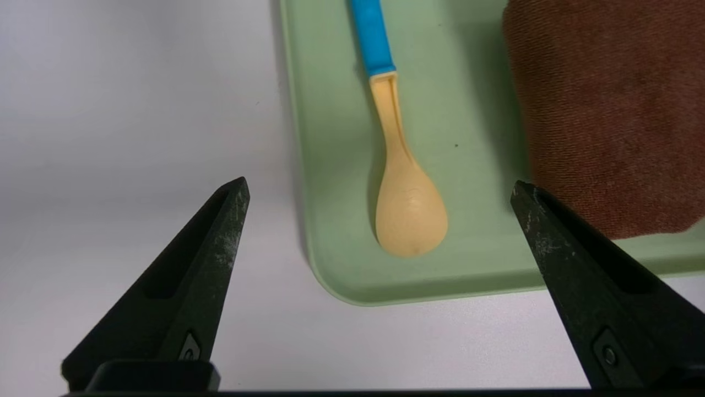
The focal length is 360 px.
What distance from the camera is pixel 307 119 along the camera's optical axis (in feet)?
0.650

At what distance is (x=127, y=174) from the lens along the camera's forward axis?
0.204m

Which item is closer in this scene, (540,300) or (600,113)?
(600,113)

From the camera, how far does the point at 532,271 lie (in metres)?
0.216

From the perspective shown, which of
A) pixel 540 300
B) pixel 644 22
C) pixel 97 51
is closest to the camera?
pixel 644 22

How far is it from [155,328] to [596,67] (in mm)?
175

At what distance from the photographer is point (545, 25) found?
144mm

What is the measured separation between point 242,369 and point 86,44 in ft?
0.689

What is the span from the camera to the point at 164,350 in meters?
0.064

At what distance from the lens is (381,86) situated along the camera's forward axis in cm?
18.8

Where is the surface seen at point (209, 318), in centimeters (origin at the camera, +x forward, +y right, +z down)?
(8.7, -3.5, 2.9)

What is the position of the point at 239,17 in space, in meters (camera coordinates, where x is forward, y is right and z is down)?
(0.190, -0.061, -0.099)

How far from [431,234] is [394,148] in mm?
54

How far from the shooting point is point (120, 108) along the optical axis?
0.646 ft

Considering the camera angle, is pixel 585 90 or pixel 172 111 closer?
pixel 585 90

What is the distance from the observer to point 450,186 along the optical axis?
8.13 inches

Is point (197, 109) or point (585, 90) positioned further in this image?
point (197, 109)

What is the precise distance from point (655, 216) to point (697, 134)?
3.8 centimetres

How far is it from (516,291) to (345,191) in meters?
0.119

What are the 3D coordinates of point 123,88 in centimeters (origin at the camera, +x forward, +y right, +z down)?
(19.5, -12.7, -6.2)

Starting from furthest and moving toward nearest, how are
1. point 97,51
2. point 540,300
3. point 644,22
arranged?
point 540,300
point 97,51
point 644,22

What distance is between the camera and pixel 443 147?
0.203m

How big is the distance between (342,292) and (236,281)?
0.216 feet
